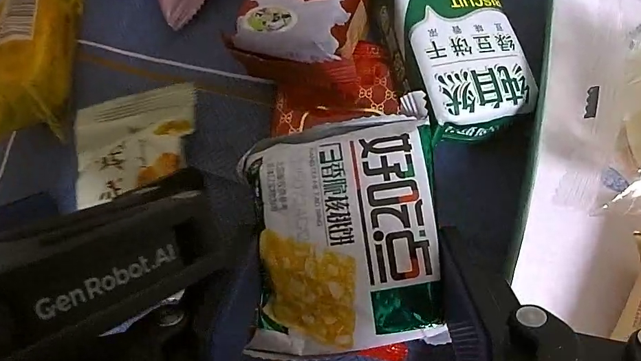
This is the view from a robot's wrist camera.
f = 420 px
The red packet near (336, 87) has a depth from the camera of 148 mm.
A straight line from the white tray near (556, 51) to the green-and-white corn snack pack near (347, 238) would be 90 mm long.
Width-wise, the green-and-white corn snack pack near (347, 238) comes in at 48 mm.
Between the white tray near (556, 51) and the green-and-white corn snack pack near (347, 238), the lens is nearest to the green-and-white corn snack pack.
